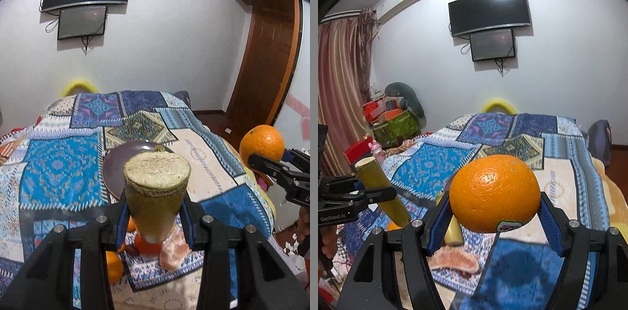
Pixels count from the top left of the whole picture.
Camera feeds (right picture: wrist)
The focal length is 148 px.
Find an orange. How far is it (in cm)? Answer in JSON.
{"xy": [495, 193], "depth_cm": 8.5}
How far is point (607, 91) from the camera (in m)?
1.037
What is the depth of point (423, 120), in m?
1.628
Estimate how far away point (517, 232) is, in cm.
26.6
